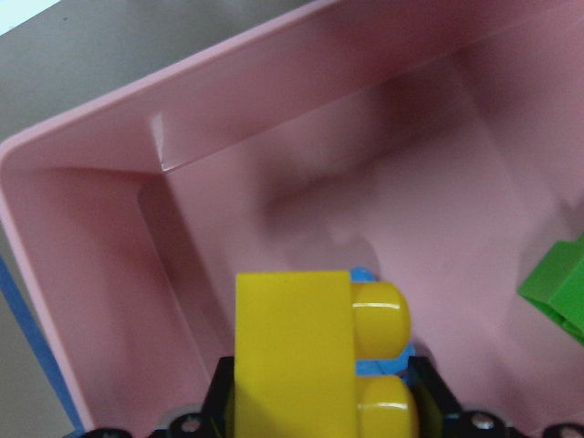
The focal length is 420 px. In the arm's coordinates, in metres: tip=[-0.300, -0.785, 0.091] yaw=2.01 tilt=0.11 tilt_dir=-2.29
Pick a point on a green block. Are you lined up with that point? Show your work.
Green block: at (554, 286)
Where the gripper would land: (327, 371)
Offset right in the image ~ 0.117 m
Offset up in the image ~ 0.023 m
Image right, in the arm's axes = (cos(yaw), sin(yaw)) = (cos(2.01), sin(2.01)) = (-0.425, 0.905)
Image up, in the arm's axes = (-sin(yaw), cos(yaw)) = (-0.905, -0.425)
Move = offset right * image right + offset up * image up = 0.117 * (-0.425, 0.905) + 0.023 * (-0.905, -0.425) = (-0.071, 0.096) m
Goal = tip + move = (-0.300, -0.785) + (-0.071, 0.096) = (-0.371, -0.689) m
Length of the move = sqrt((-0.071)**2 + 0.096**2) = 0.119 m
Lined up (within 0.02 m)? 0.119 >= 0.02, so no
